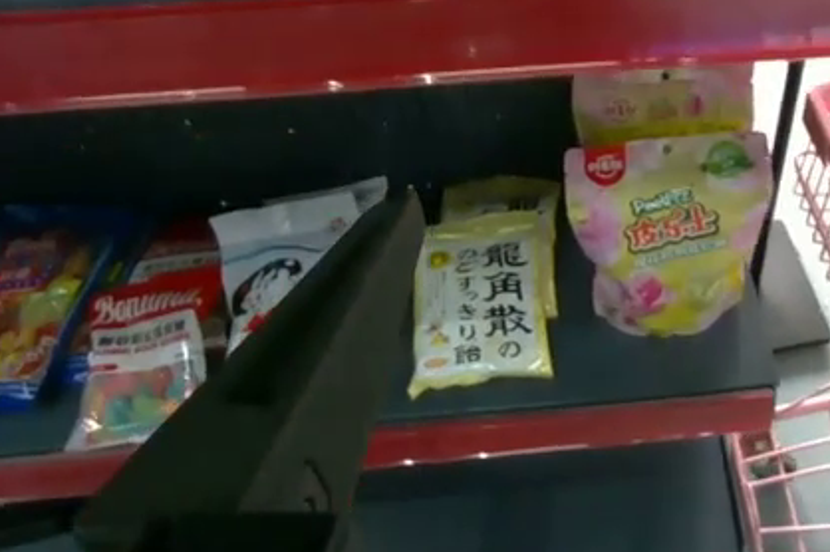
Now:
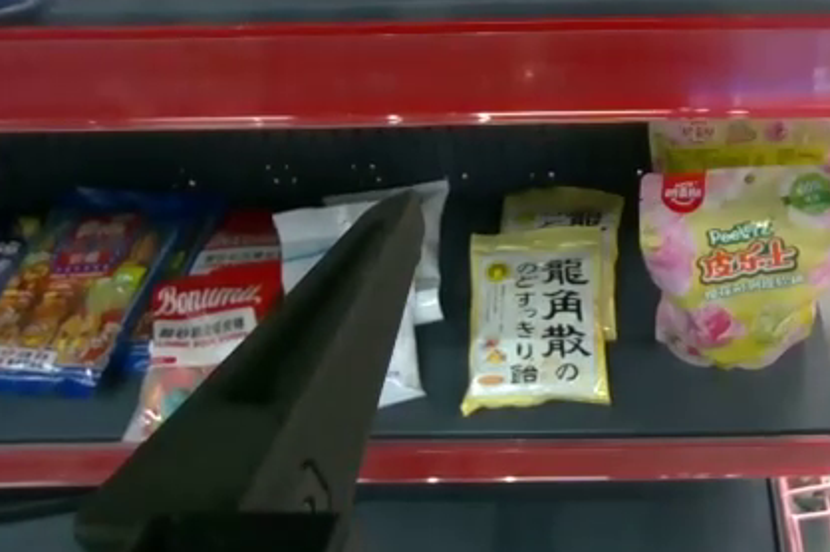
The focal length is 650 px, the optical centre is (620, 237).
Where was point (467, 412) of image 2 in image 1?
[414, 394]
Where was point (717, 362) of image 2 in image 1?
[654, 330]
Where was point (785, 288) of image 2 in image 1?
[710, 253]
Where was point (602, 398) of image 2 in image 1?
[545, 372]
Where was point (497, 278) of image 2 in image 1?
[438, 266]
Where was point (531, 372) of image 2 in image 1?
[474, 352]
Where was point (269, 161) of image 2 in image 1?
[203, 167]
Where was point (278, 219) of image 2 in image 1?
[215, 223]
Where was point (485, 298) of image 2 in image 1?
[427, 285]
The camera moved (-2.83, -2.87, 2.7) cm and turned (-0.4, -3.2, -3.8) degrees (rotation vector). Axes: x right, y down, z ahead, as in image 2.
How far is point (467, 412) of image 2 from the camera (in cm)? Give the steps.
Same point in image 1: (414, 394)
Lens distortion: small
Without the rotation = (414, 394) rotated by (0.4, 3.2, 3.8) degrees = (444, 374)
Parallax in y = 374 - 412 = -38 px
Pixels from centre = 374 - 237 = 137 px
Depth = (focal length * move down - pixels from centre * move ahead) / parallax = (650 * (-2.87) - 137 * 2.7) / (-38) = (-1865.5 - 369.9) / (-38) = -2235.4 / (-38) = 58.8 cm
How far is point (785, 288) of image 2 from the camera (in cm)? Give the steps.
Same point in image 1: (710, 253)
Lens distortion: small
Without the rotation = (710, 253) rotated by (0.4, 3.2, 3.8) degrees = (746, 256)
Parallax in x = 746 - 785 = -39 px
Pixels from centre = 746 - 620 = 126 px
Depth = (focal length * move right - pixels from centre * move ahead) / parallax = (650 * (-2.83) - 126 * 2.7) / (-39) = (-1839.5 - 340.2) / (-39) = -2179.7 / (-39) = 55.9 cm
